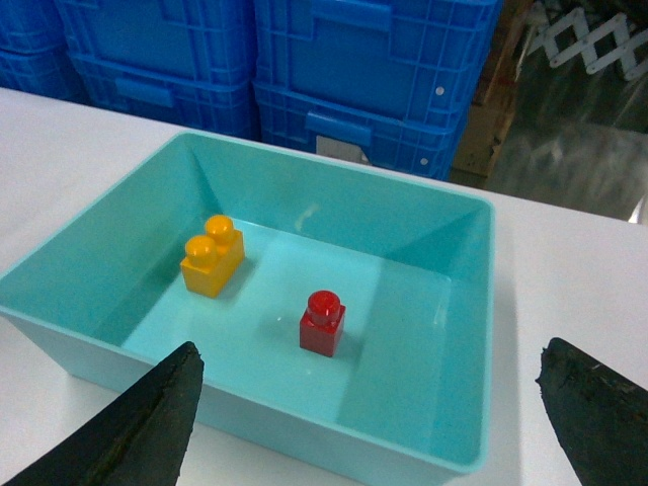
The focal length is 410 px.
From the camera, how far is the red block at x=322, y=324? 32.7 cm
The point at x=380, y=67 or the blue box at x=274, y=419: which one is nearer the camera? The blue box at x=274, y=419
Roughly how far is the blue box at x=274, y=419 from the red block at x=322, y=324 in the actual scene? 10.6 cm
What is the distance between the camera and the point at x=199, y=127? 66.9 cm
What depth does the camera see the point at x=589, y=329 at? 39.7 cm
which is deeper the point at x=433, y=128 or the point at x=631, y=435 The point at x=433, y=128
